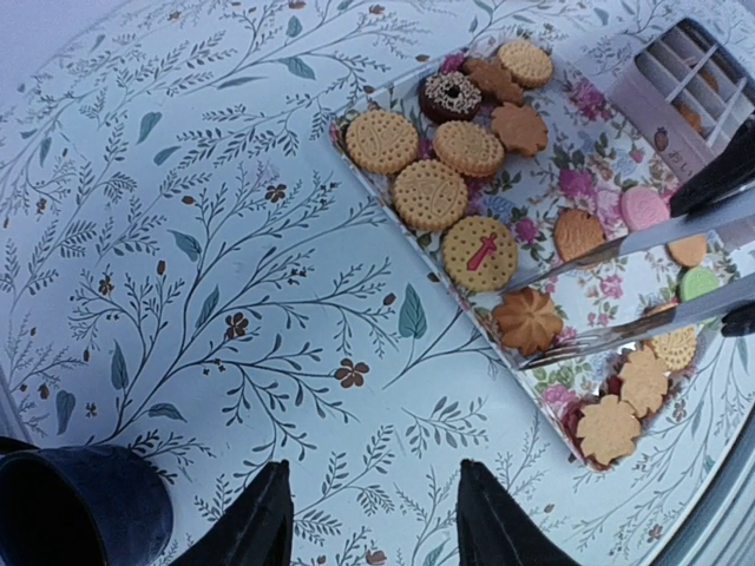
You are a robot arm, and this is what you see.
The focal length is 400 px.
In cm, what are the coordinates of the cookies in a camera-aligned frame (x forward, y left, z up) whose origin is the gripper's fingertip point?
15.0, -3.6, 10.3
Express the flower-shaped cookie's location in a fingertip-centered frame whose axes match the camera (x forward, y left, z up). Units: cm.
13.3, -9.0, 2.7
